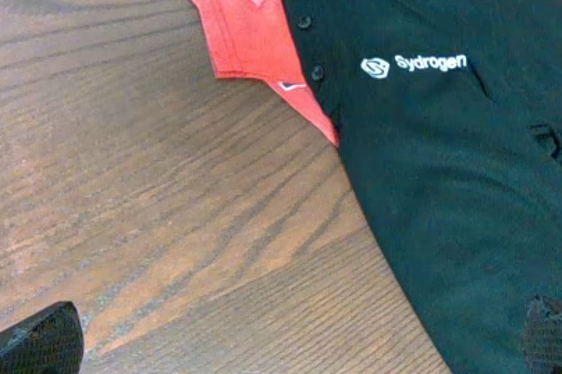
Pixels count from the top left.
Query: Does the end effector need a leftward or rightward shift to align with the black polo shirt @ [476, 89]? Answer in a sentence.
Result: I'm going with right.
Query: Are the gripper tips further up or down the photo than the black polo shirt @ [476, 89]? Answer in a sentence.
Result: The gripper tips are further down in the photo.
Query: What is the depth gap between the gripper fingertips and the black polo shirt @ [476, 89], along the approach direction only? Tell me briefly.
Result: About 28.0 centimetres along the axis.
